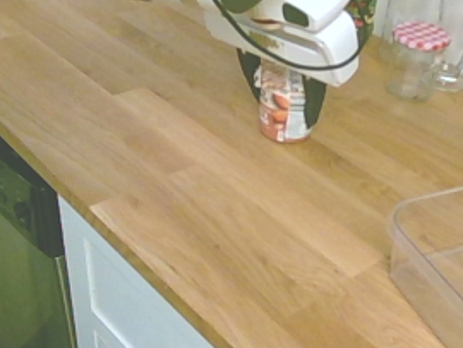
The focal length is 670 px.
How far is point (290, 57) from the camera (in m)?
0.75
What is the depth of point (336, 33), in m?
0.69
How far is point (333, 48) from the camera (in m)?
0.69
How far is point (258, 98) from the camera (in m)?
0.86
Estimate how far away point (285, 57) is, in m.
0.76
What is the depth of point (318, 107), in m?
0.81
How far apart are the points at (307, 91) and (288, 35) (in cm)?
7.9
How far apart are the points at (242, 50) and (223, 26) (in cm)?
3.8
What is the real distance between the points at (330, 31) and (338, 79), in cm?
5.8
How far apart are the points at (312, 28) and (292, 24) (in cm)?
3.2
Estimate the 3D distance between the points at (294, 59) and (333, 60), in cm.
6.2
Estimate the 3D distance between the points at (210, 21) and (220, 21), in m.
0.02
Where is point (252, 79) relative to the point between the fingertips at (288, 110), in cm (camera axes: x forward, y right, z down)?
-1.7, -4.5, -3.6
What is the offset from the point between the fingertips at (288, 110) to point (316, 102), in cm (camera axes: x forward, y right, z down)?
-6.7, 3.2, -0.1
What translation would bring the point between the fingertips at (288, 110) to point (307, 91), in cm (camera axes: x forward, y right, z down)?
-7.2, 2.1, -1.2
